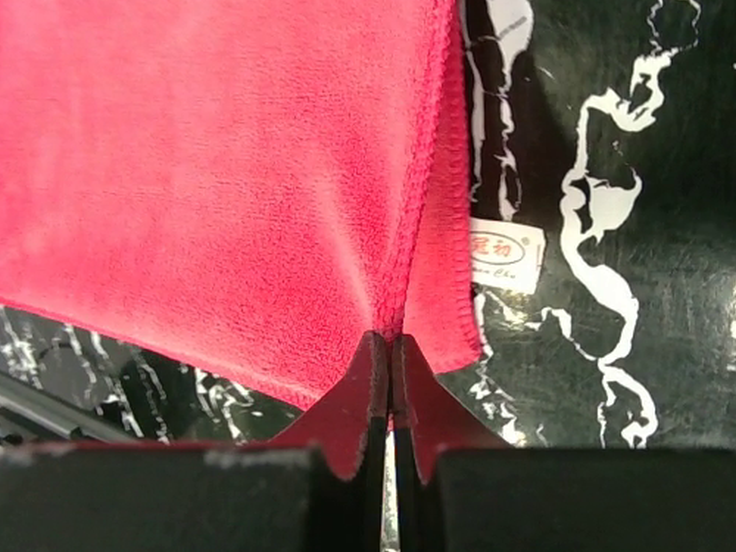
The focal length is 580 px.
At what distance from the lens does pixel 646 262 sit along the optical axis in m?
0.170

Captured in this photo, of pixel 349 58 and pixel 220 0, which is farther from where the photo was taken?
pixel 220 0

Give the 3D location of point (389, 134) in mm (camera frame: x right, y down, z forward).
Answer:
(7, -43, 174)

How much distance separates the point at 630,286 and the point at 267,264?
4.91 inches

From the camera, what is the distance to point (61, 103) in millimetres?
281

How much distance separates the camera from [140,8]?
9.01 inches

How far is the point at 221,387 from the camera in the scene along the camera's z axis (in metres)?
0.334

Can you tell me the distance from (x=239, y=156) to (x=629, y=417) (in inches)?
6.59

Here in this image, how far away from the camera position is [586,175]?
0.560 feet

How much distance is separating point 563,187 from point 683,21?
55 millimetres

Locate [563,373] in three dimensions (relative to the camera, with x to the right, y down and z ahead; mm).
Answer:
(70, 35, 202)

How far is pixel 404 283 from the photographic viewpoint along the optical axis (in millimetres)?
151

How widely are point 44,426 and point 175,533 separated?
0.576 m

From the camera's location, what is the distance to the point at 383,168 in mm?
177

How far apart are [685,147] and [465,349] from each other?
10.3 cm

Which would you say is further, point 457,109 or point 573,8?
point 457,109

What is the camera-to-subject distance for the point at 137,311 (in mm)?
262

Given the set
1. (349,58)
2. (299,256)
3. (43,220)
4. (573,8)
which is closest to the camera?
(573,8)

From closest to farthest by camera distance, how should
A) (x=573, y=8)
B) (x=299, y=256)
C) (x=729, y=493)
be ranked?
(x=729, y=493), (x=573, y=8), (x=299, y=256)

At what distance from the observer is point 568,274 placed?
187 mm

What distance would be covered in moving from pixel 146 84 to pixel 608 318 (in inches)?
7.89

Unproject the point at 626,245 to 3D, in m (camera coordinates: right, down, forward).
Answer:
(0.079, -0.009, 0.172)

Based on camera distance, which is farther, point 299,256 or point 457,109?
point 299,256
